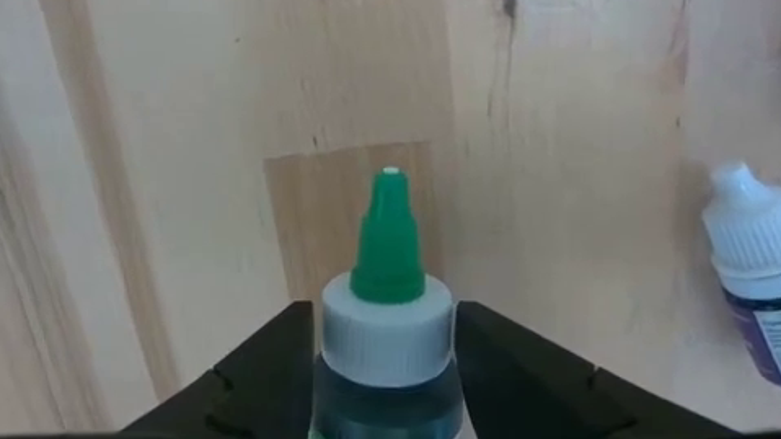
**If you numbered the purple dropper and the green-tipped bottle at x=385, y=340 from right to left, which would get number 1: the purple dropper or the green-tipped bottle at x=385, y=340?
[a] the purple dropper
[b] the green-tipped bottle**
[a] the purple dropper

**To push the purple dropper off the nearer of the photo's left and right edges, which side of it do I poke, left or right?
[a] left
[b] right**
[a] left

